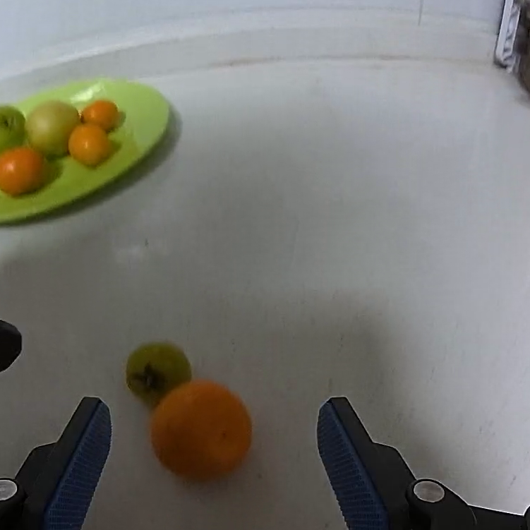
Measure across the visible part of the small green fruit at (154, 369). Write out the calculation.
Physical span ≈ 3.0 cm
Opposite edges: (128, 389), (181, 351)
Apparent span = sqrt((181 - 128)^2 + (389 - 351)^2) = 65 px
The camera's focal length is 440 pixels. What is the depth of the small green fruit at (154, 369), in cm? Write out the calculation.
Distance = focal length * physical span / apparent span = 440 * 3.0 / 65 = 20.3 cm
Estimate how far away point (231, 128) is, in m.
0.358
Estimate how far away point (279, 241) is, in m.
0.266
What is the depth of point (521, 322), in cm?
20.9
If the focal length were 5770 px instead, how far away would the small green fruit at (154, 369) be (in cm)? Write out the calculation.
Distance = focal length * physical span / apparent span = 5770 * 3.0 / 65 = 266.3 cm
